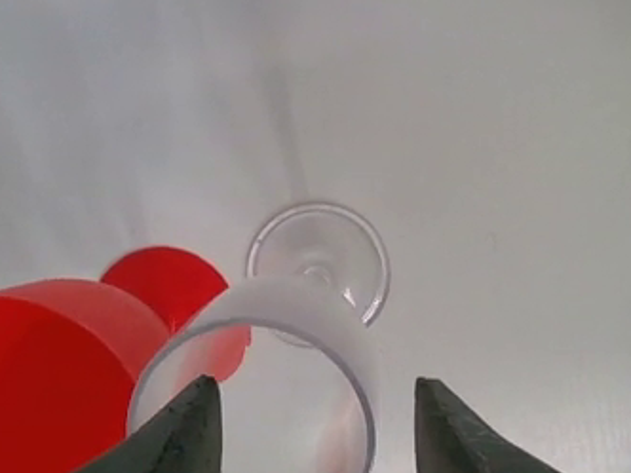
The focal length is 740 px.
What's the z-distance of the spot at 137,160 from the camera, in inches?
14.4 in
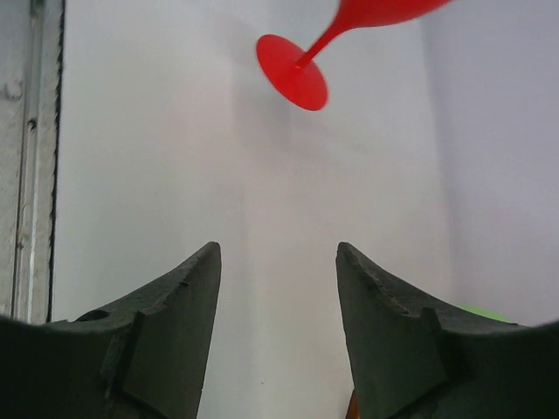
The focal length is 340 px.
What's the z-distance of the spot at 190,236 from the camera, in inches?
11.7 in
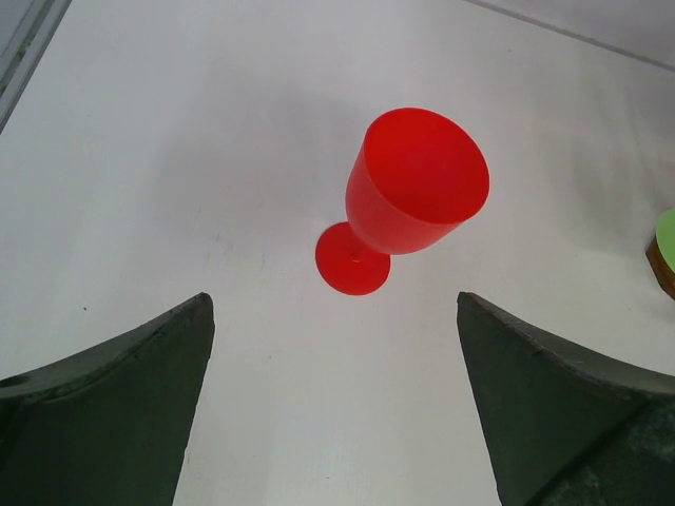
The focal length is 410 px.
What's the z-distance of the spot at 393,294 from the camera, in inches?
15.6 in
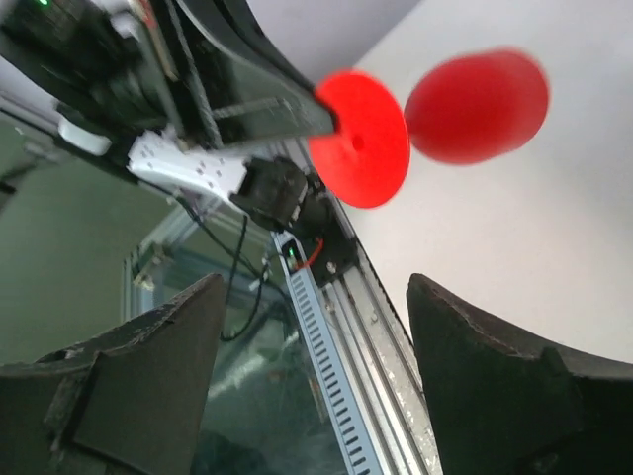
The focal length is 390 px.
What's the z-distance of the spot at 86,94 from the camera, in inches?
11.3 in
